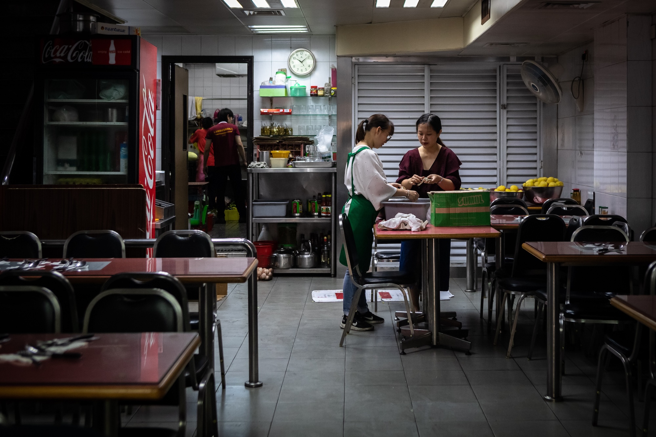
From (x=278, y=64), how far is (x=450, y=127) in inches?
91.6

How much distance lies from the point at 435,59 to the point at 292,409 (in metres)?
5.06

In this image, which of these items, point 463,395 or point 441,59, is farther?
point 441,59

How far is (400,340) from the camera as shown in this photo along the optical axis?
4488mm

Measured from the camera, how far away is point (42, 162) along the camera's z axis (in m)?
5.20

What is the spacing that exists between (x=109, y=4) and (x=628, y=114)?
513cm

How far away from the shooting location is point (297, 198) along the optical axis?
8008 millimetres

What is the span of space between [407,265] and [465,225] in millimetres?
867

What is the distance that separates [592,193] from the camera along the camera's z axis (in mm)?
5996

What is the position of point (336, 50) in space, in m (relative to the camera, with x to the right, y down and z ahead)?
(0.10, -2.00, 7.33)

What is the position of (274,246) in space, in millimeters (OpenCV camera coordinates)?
(-671, 351, 7766)

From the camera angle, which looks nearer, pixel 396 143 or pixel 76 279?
pixel 76 279

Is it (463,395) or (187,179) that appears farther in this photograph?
(187,179)

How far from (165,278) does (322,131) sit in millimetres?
5317

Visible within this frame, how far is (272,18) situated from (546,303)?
4644 mm

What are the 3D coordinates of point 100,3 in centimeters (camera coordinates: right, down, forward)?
(-234, -221, 635)

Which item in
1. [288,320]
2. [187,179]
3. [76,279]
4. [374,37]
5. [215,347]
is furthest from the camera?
[187,179]

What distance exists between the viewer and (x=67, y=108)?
214 inches

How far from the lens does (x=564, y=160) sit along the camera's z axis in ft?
23.0

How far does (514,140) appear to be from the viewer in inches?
294

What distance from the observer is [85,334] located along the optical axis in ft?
6.93

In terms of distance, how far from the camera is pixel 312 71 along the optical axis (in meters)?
7.82

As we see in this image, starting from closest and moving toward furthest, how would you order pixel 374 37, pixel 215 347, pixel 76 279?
pixel 76 279, pixel 215 347, pixel 374 37
